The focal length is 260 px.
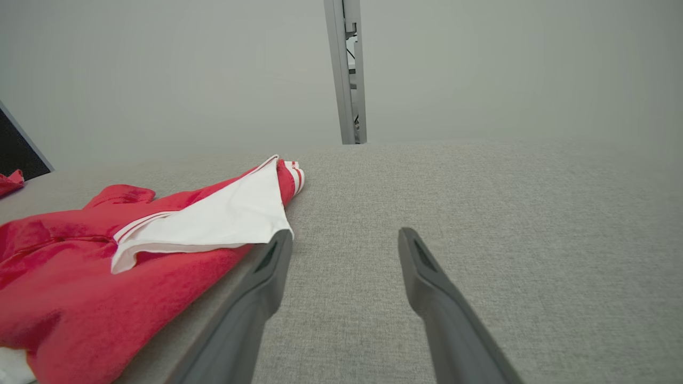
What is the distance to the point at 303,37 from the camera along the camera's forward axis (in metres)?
0.56

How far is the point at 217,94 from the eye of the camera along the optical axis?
643 mm

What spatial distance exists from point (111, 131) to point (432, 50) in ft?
2.87

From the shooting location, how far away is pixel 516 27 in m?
0.50

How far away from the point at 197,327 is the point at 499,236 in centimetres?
22.8

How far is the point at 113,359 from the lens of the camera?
0.13 meters

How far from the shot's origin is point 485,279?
176 mm

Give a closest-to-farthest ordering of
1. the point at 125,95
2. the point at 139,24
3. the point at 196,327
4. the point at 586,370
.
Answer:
the point at 586,370, the point at 196,327, the point at 139,24, the point at 125,95

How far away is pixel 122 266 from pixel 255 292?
0.524 ft

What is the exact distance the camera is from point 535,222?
0.22m

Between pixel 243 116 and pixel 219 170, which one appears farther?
pixel 243 116

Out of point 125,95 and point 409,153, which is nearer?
point 409,153

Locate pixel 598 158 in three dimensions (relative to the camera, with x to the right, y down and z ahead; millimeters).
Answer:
(304, -65, 300)

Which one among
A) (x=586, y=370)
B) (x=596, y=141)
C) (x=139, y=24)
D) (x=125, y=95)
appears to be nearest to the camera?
(x=586, y=370)

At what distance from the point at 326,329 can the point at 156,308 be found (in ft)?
0.33

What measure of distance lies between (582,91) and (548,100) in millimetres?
69

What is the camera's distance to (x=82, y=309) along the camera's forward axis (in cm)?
13.3

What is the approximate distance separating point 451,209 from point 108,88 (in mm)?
878

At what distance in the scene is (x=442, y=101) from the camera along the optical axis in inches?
23.80

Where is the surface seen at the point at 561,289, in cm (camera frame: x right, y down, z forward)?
(14.2, 5.0, 16.6)

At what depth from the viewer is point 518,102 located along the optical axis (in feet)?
1.91

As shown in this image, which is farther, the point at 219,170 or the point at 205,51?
the point at 205,51

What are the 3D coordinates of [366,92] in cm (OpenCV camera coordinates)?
(5.8, -28.3, 61.5)
